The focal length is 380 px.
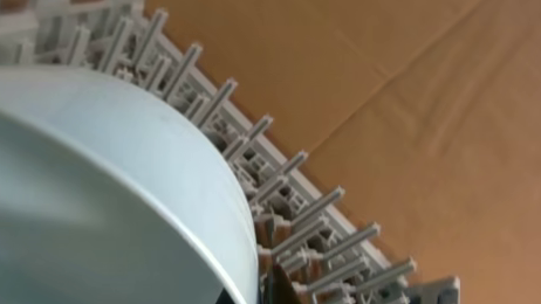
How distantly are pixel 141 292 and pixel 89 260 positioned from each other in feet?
0.072

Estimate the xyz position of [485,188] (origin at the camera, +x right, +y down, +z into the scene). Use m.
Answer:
(0.251, 0.043, 0.455)

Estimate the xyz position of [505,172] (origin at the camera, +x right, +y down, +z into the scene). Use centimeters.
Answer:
(26.4, 2.3, 44.0)

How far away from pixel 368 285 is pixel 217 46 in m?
0.346

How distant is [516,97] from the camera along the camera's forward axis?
404 millimetres

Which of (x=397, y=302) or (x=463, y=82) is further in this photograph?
(x=463, y=82)

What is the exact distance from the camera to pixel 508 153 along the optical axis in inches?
16.92

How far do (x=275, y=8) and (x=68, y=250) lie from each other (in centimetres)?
39.4

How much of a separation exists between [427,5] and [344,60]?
101 millimetres

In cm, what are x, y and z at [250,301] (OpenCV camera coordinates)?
(-0.4, 2.8, 7.1)

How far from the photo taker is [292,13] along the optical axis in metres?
0.452

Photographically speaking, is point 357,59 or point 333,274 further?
point 357,59

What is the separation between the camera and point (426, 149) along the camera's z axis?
46.0 centimetres

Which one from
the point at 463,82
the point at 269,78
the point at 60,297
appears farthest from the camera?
the point at 269,78

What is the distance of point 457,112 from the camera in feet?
1.416

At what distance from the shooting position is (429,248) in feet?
1.691

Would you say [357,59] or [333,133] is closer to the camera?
[357,59]

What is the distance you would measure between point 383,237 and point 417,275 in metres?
0.073

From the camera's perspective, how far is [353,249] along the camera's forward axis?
1.512 feet

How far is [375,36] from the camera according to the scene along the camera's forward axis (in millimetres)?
430

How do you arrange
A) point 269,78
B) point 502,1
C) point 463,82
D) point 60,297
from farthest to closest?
point 269,78, point 463,82, point 502,1, point 60,297

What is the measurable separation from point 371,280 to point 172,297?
333 millimetres

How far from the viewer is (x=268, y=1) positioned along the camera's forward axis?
17.95 inches
